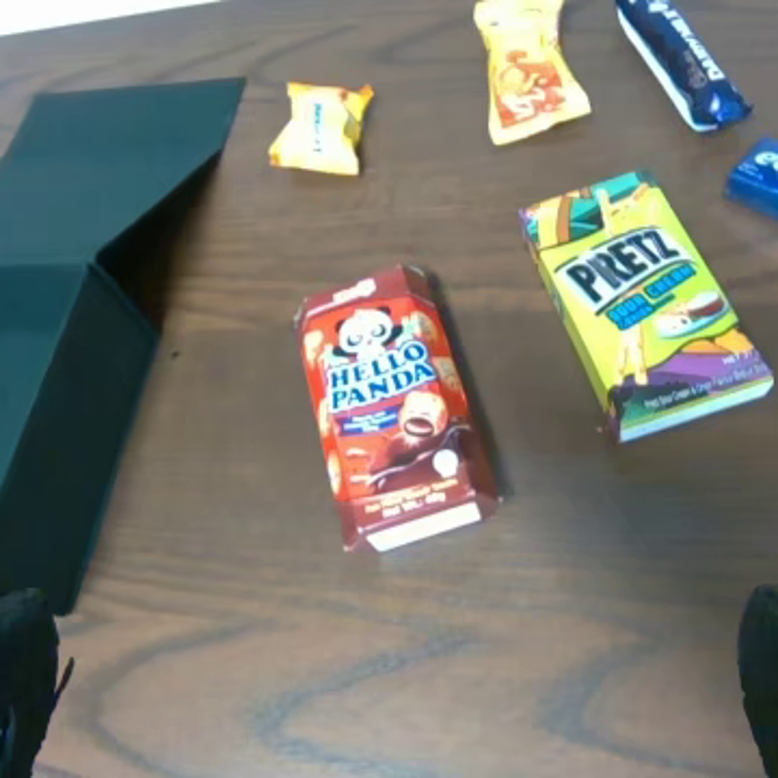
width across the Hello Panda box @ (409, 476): 80mm.
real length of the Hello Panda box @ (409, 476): 142mm.
